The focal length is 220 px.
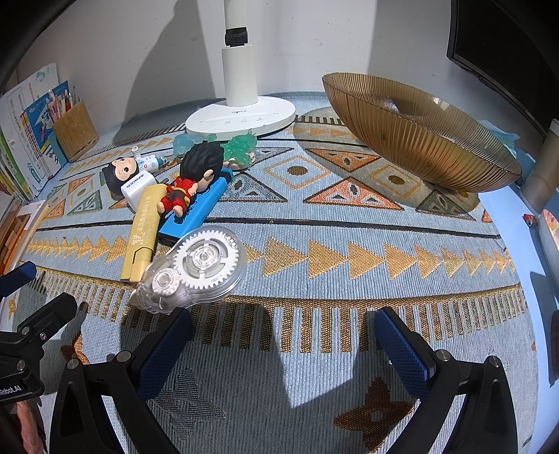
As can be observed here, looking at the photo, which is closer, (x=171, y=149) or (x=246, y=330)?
(x=246, y=330)

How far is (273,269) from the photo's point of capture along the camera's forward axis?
0.427ft

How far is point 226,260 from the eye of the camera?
119 mm

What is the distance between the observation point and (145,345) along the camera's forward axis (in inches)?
2.68

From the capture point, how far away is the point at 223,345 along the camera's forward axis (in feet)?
0.338

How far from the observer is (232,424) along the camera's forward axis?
78 mm

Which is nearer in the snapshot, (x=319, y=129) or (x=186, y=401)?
(x=186, y=401)

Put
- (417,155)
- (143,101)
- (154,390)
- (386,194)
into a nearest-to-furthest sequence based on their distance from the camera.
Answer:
(154,390) → (417,155) → (386,194) → (143,101)

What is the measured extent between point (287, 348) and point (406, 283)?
8.6 centimetres

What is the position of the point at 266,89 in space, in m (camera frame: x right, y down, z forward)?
(-0.027, -0.279, 0.306)

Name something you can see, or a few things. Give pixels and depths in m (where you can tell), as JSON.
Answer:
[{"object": "clear correction tape", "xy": [196, 269]}, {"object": "amber bowl", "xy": [419, 140], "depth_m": 0.119}, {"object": "charger", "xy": [136, 187], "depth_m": 0.144}]

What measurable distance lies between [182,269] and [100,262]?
0.316ft

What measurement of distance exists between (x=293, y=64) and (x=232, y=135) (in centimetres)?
20.3

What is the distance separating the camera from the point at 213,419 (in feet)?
0.258

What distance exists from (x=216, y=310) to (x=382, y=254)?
111 mm

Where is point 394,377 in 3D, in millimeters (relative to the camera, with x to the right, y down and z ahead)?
(61, 70, 89)

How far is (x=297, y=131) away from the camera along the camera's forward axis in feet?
0.789

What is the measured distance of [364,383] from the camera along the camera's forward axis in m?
0.089
